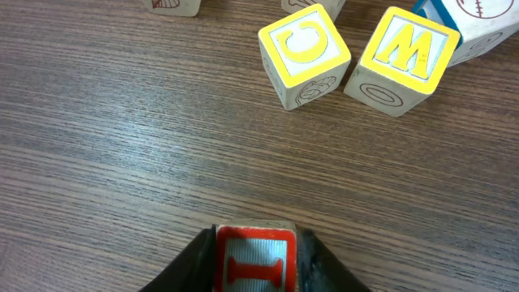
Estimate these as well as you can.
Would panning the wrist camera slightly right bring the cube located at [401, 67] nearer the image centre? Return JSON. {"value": "yes"}
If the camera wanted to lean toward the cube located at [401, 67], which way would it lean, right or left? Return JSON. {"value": "right"}
